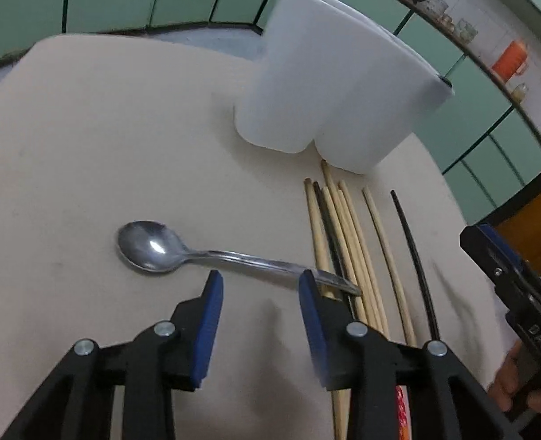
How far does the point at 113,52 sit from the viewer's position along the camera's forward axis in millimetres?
188

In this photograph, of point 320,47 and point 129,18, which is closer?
point 320,47

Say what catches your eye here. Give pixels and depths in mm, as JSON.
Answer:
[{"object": "spoon", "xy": [189, 251], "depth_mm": 129}, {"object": "table", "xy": [83, 143], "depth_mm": 134}]

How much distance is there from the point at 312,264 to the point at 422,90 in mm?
138

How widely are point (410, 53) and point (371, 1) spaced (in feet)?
5.053

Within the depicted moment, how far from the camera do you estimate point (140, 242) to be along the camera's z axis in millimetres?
118

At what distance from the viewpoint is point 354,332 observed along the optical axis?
76mm

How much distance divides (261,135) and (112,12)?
54.72 inches

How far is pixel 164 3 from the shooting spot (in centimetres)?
102.6

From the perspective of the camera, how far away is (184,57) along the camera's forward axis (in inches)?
8.77

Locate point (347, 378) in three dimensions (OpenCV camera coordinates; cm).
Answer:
(2.2, 4.4, 6.5)

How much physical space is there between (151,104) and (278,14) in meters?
0.109

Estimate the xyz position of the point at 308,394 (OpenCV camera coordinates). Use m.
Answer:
(0.020, 0.087, 0.115)

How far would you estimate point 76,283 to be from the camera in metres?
0.098

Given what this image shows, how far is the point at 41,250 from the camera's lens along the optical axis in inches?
3.76

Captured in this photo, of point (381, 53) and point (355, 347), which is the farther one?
point (381, 53)

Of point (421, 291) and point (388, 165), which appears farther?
point (388, 165)

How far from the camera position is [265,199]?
6.70 inches
